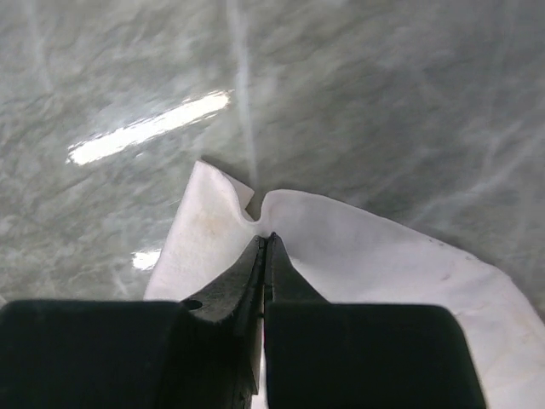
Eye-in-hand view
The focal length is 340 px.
Check which of point 483,291 and point 283,312 is farther from the camera. Return JSON. Answer: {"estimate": "point 483,291"}
Give me the range from the camera to point 52,72. (Unit: millimeters) Return JSON. Answer: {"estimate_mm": 129}
How far off is point 202,38 from whoever took this picture (millimeters)? Return JSON. Answer: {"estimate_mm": 122}
